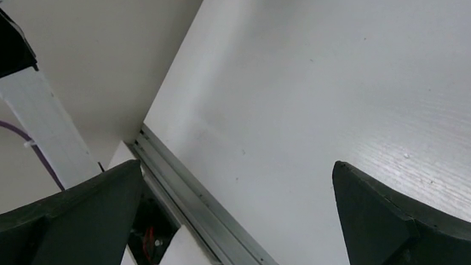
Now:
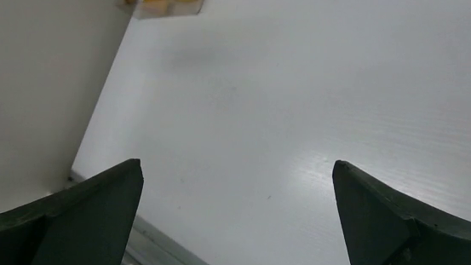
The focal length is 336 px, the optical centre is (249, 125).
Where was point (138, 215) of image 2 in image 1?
[197, 177]
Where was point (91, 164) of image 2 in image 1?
[165, 119]
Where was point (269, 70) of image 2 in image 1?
[354, 45]
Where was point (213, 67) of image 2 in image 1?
[291, 36]
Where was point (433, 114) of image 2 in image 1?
out of view
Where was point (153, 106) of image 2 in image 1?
[225, 70]
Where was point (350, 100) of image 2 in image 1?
[449, 92]
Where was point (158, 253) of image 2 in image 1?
[211, 219]
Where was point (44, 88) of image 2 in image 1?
[127, 41]
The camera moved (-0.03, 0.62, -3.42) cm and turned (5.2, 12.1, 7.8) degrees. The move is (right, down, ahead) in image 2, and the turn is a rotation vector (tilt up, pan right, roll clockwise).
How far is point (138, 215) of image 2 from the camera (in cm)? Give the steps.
In image 1: (197, 177)
Lens distortion: small
With the camera's turn undone = (197, 177) rotated by (-5.2, -12.1, -7.8) degrees = (130, 225)
Parallax in y = 225 - 215 = 10 px
Pixels from centre = 225 - 125 = 100 px
Depth = (focal length * move down - pixels from centre * move ahead) / parallax = (336 * 0.62 - 100 * (-3.42)) / 10 = (208.32 - (-342)) / 10 = 550.32 / 10 = 55.0 cm
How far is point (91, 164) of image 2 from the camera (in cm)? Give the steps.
In image 1: (165, 119)
Lens distortion: small
With the camera's turn undone = (165, 119) rotated by (-5.2, -12.1, -7.8) degrees = (86, 168)
Parallax in x = 86 - 91 = -5 px, too small to triangulate
Estimated depth ~ 70.6 cm
